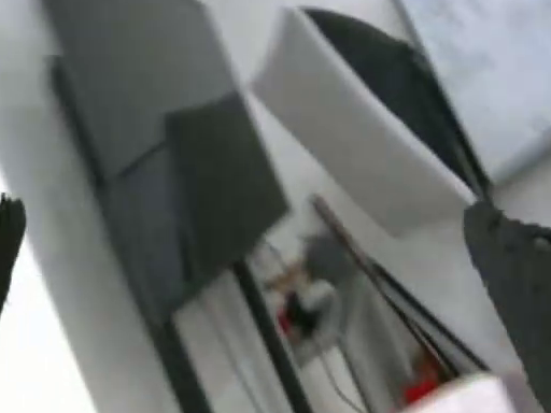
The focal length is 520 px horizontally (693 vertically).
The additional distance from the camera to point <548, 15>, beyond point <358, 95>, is 1.1 meters.
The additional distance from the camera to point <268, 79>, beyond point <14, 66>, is 0.9 meters.
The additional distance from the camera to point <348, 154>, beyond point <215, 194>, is 0.7 meters.
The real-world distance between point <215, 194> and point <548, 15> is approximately 2.2 meters.
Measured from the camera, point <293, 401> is 1.5 meters away.
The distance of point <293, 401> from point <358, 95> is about 0.7 meters.
